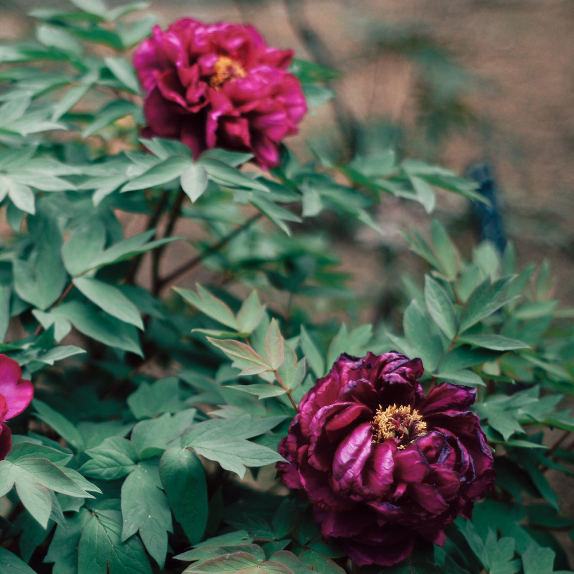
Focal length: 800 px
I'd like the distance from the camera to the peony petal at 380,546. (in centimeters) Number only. 57.9
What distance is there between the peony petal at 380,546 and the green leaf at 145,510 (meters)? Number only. 0.175
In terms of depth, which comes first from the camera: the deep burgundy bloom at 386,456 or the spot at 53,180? deep burgundy bloom at 386,456
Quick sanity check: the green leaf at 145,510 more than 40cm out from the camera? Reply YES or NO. YES
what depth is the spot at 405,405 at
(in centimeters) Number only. 60.7
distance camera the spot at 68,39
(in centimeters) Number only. 85.9
